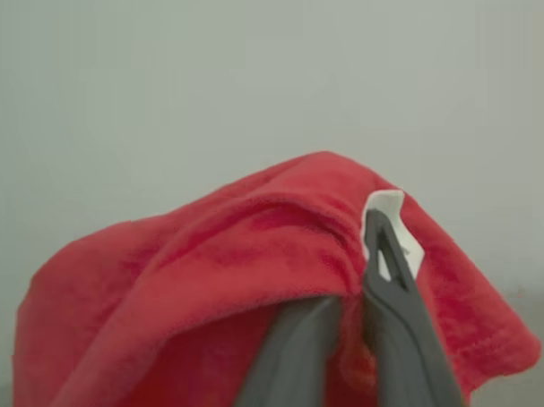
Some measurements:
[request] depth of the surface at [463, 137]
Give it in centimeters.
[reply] Approx. 57.5 centimeters.
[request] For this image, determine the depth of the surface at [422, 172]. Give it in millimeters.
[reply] Approx. 577 millimeters.
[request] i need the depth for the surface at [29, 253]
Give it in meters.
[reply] Approx. 0.477 meters.
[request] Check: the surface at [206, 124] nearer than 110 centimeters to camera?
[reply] Yes.
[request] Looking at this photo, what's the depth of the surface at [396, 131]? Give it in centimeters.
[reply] Approx. 54.3 centimeters.
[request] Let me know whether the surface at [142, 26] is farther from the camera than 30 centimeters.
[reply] Yes.
